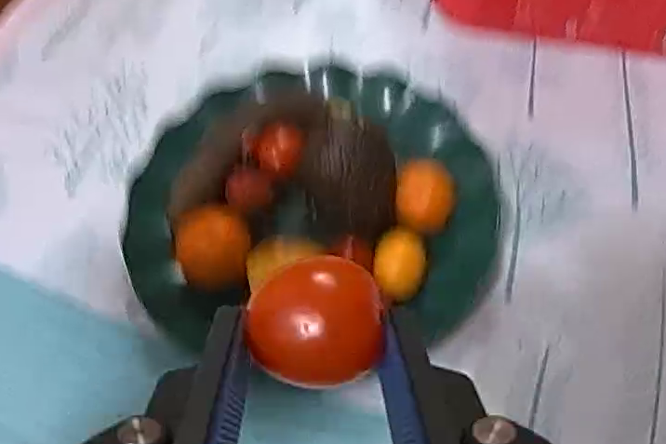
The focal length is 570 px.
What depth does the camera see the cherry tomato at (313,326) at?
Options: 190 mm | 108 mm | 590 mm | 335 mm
108 mm
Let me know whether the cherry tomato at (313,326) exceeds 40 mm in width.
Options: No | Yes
No
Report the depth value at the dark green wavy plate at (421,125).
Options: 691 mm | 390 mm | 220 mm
390 mm
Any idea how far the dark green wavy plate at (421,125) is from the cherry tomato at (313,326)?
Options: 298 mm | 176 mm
298 mm
